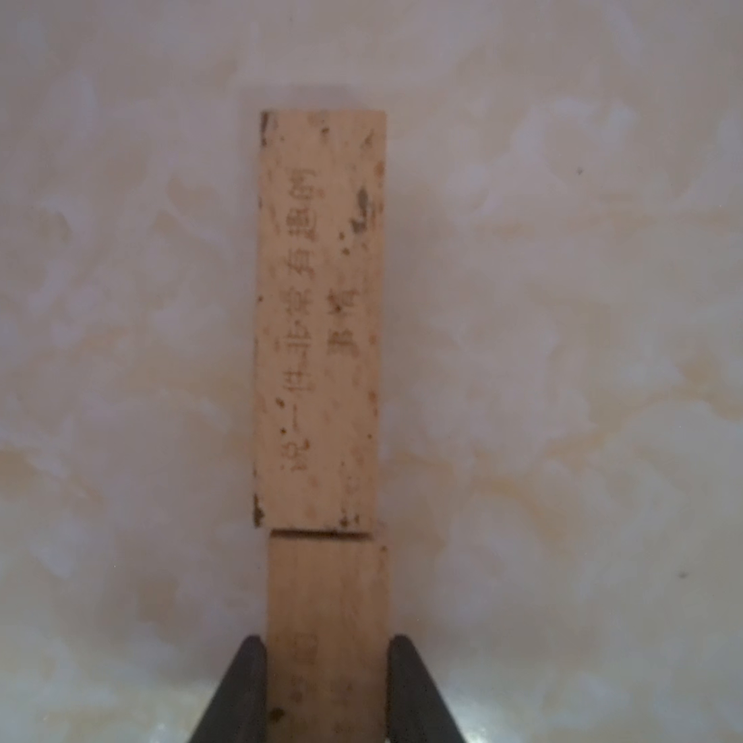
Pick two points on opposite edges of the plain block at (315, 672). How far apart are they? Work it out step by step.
Physical size: about 2.2 cm
Endpoints: (267, 671), (385, 675)
Size in pixels = sqrt((385 - 267)^2 + (675 - 671)^2) = 118 px
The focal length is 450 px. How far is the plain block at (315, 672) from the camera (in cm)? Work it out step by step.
Depth = focal length * physical size / size in pixels = 450 * 2.2 / 118 = 8.4 cm
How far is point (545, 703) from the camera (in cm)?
10.1
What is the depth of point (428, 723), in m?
0.069
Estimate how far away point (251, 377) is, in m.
0.100
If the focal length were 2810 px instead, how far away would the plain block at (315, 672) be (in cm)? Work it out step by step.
Depth = focal length * physical size / size in pixels = 2810 * 2.2 / 118 = 52.4 cm
